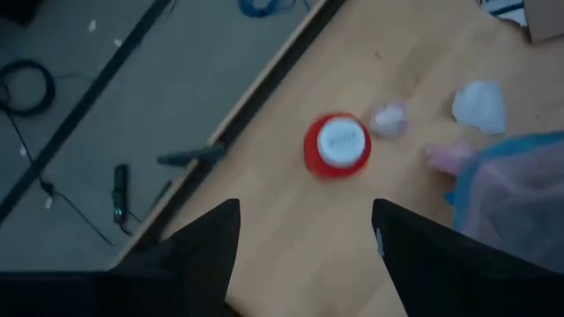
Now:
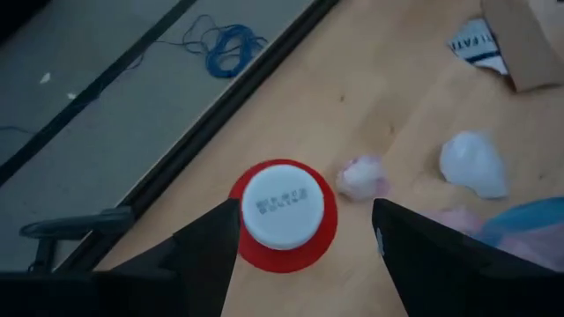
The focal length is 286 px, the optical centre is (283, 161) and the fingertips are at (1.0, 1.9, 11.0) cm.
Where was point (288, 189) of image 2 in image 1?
[345, 132]
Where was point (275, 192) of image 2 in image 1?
[338, 134]
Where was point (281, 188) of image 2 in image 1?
[342, 132]
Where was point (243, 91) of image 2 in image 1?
[297, 52]
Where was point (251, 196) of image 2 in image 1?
[325, 136]
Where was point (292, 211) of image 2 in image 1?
[347, 146]
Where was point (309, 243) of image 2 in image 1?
[354, 163]
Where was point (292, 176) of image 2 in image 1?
[348, 125]
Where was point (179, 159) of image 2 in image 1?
[254, 106]
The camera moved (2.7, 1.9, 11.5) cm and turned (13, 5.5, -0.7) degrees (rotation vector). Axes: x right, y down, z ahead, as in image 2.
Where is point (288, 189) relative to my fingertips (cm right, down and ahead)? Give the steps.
Match in image 1: (345, 132)
Lens distortion: small
Corrected for the turn = (345, 132) rotated by (-13, -5.5, 0.7) degrees = (317, 198)
Parallax in x = 317 − 288 = 29 px
Pixels from centre = 317 − 283 = 34 px
Depth = (focal length × move right − pixels from centre × move ahead) ÷ parallax = (286 × 2.7 − 34 × 11.5) ÷ 29 = (772.2 − 391) ÷ 29 = 381.2 ÷ 29 = 13.1 cm
Right of the camera = (x − centre x) × depth ÷ focal length = (288 − 283) × 13.1 ÷ 286 = 0.2 cm
Down from the camera = (y − centre y) × depth ÷ focal length = (189 − 161) × 13.1 ÷ 286 = 1.3 cm
Offset = (right, down, depth) − fingertips = (0.2, 1.3, 13.1) − (1.0, 1.9, 11.0) = (-0.8, -0.6, 2.1) cm
Is that point where the fingertips would close? no
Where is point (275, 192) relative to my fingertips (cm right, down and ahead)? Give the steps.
Match in image 1: (338, 134)
Lens distortion: small
Corrected for the turn = (338, 134) rotated by (-13, -5.5, 0.7) degrees = (310, 200)
Parallax in x = 310 − 275 = 35 px
Pixels from centre = 310 − 283 = 27 px
Depth = (focal length × move right − pixels from centre × move ahead) ÷ parallax = (286 × 2.7 − 27 × 11.5) ÷ 35 = (772.2 − 310.5) ÷ 35 = 461.7 ÷ 35 = 13.2 cm
Right of the camera = (x − centre x) × depth ÷ focal length = (275 − 283) × 13.2 ÷ 286 = -0.4 cm
Down from the camera = (y − centre y) × depth ÷ focal length = (192 − 161) × 13.2 ÷ 286 = 1.4 cm
Offset = (right, down, depth) − fingertips = (-0.4, 1.4, 13.2) − (1.0, 1.9, 11.0) = (-1.4, -0.5, 2.2) cm
Is that point where the fingertips would close? no
